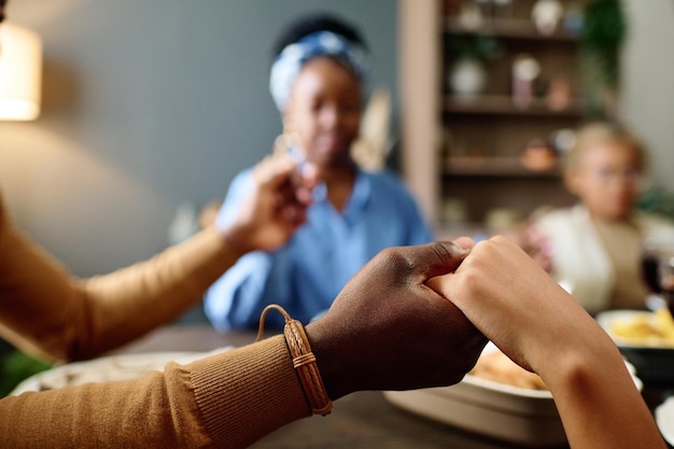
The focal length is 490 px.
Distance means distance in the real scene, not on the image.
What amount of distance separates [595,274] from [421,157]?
47.6 inches

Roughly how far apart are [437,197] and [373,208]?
1408 mm

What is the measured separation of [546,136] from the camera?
3414 mm

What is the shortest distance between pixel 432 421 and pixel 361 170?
1.23 meters

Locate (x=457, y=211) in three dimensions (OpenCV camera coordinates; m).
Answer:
(0.76, -0.08, 3.12)

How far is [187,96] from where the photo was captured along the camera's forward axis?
2.80 metres

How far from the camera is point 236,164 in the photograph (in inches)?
113

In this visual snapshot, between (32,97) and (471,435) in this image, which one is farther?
(32,97)

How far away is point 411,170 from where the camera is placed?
9.70ft

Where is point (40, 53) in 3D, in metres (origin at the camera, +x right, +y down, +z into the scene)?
(-1.45, -0.83, 2.41)

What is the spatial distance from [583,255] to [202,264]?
167 cm

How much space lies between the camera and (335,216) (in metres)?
1.60

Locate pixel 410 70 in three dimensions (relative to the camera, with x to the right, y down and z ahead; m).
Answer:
(0.44, -0.92, 2.96)

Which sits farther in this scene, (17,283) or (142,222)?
(142,222)

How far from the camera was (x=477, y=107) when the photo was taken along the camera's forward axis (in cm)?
309

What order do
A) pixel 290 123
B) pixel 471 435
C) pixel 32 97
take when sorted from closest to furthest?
pixel 471 435 < pixel 290 123 < pixel 32 97

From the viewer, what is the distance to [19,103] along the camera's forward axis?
7.30 feet

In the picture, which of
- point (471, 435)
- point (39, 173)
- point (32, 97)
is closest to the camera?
point (471, 435)

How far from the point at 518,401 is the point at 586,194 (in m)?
1.88

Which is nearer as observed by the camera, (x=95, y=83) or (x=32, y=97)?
(x=32, y=97)

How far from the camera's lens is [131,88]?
273 centimetres

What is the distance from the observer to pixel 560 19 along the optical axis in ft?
10.8

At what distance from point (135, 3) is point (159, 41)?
0.23 m
